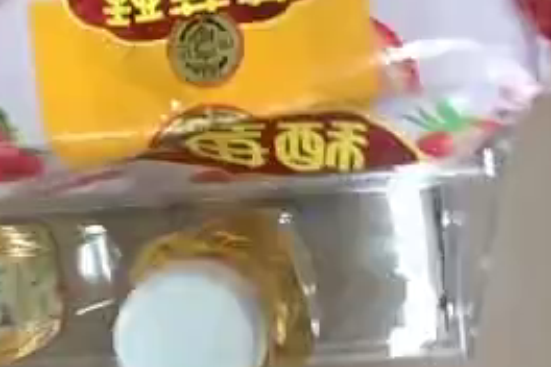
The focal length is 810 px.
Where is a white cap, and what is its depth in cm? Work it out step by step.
Position in the image: (188, 332)
Opposite edges: (118, 358), (263, 318)
Apparent span = √((263 − 118)² + (358 − 318)²) = 150 px
True span ≈ 3.9 cm
Depth = focal length × true span / apparent span = 810 × 3.9 / 150 = 21.1 cm
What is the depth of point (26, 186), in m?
0.226
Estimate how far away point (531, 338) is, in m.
0.372
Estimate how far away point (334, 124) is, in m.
0.219
